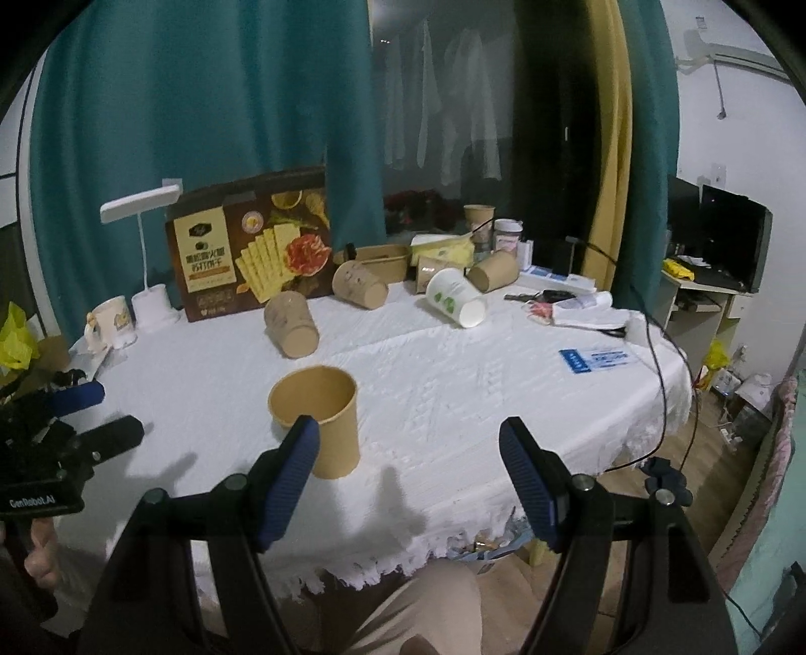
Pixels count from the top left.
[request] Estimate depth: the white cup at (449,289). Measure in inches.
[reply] 18.1
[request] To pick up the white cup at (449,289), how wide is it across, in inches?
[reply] 2.4
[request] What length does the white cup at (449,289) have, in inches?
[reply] 4.0
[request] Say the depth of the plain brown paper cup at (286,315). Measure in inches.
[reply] 15.6
